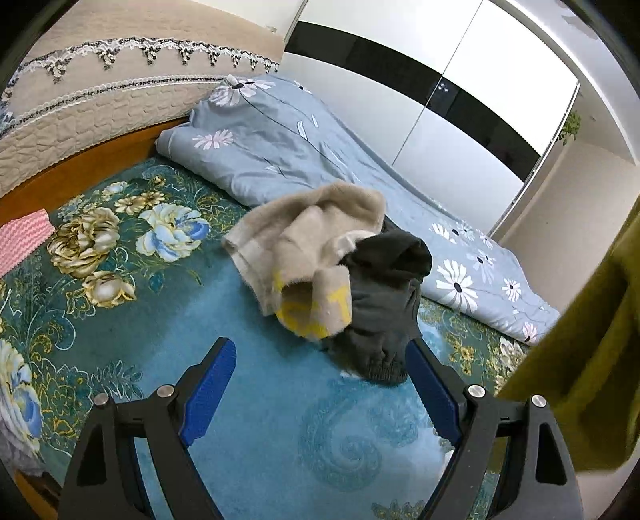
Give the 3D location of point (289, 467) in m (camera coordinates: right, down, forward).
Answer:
(-0.042, 0.273, 0.268)

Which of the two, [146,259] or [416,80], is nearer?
[146,259]

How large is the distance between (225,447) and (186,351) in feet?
0.523

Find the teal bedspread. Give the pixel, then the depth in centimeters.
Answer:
[260,420], 30.8 centimeters

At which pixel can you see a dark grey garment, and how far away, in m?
(380, 304), 0.419 m

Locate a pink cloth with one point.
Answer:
(22, 240)

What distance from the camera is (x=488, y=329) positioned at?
2.242ft

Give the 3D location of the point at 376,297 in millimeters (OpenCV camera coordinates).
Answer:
(101, 39, 424)

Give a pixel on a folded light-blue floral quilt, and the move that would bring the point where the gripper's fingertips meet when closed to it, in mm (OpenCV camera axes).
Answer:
(288, 136), offset (-103, -503, 604)

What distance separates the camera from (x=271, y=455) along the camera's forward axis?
0.274m

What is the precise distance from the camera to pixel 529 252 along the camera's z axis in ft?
7.401

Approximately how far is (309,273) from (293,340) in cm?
13.2

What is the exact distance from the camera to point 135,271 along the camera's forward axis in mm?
383

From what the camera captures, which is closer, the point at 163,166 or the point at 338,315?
the point at 338,315

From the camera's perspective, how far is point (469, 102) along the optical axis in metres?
1.132

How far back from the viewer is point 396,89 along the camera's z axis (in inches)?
48.64

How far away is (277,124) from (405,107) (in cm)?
111.5

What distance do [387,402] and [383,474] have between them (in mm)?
139

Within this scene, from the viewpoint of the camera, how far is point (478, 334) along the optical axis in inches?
25.26

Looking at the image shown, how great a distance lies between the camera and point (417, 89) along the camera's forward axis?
1.193 meters
